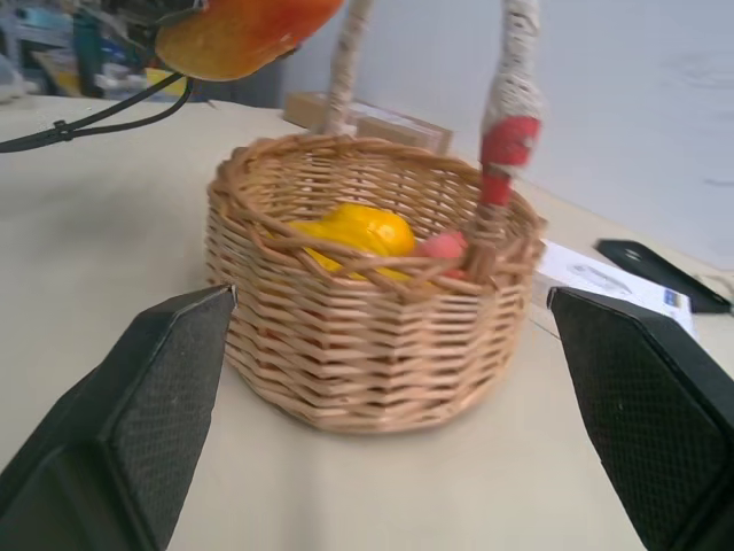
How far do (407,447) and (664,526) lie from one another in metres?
0.174

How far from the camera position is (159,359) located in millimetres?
64

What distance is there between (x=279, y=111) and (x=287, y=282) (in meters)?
0.694

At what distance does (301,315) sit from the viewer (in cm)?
20.2

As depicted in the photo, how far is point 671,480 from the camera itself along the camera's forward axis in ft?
0.203

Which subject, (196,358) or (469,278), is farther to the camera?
(469,278)

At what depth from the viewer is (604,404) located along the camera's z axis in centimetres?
7.8

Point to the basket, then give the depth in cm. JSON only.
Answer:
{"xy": [367, 310], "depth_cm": 19.3}

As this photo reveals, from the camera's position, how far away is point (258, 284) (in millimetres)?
204

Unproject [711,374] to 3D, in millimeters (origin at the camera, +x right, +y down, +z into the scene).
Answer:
(47, 14, 61)

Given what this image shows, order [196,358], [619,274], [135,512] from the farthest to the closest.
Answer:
[619,274]
[196,358]
[135,512]

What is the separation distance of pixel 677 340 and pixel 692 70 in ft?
2.353

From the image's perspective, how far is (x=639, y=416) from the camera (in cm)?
6.8

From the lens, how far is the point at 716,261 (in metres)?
0.616

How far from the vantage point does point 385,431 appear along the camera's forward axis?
0.737ft

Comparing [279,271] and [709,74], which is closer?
[279,271]

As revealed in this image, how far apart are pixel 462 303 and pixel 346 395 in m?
0.071

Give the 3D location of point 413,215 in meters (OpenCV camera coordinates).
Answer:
(0.041, -0.046, 0.367)
